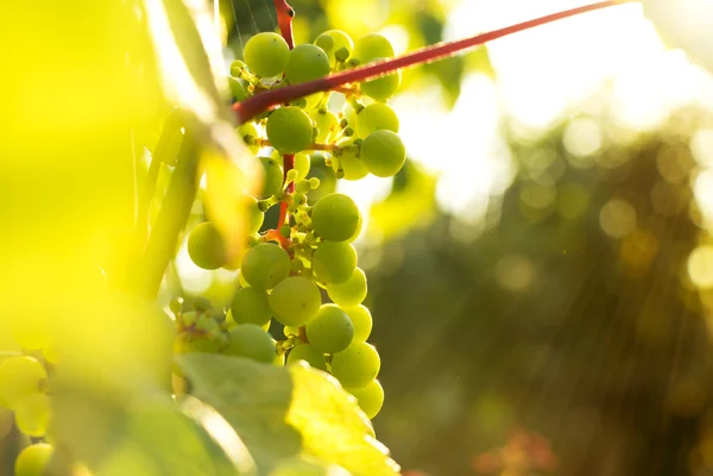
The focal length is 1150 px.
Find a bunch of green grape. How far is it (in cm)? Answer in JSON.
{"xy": [305, 233], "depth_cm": 35.3}
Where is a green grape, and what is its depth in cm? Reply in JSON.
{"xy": [295, 301], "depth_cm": 33.5}
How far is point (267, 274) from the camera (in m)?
0.333
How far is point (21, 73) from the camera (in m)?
0.178
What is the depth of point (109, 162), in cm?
18.4
